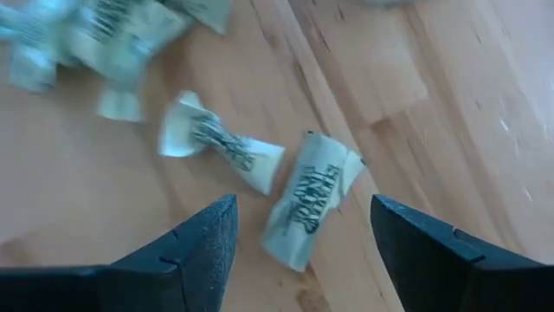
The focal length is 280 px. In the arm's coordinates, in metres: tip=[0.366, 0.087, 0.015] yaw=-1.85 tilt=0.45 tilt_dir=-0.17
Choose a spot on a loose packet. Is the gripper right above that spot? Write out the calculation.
Loose packet: at (313, 208)
Going straight down, the gripper lands at: (306, 202)
Offset right in the picture ≈ 0.004 m
Offset up in the picture ≈ -0.002 m
Picture right, in the arm's axes = (cos(yaw), sin(yaw)) = (cos(-1.85), sin(-1.85)) = (-0.276, -0.961)
Picture up, in the arm's axes = (-sin(yaw), cos(yaw)) = (0.961, -0.276)
Move = offset right · picture right + offset up · picture up = 0.004 · (-0.276, -0.961) + (-0.002) · (0.961, -0.276) = (-0.003, -0.003) m
Goal = tip + move = (0.366, 0.087) + (-0.003, -0.003) = (0.363, 0.084) m
Length of the move = √((-0.003)² + (-0.003)²) = 0.004 m
Lined up (within 0.02 m)? 0.004 < 0.02, so yes
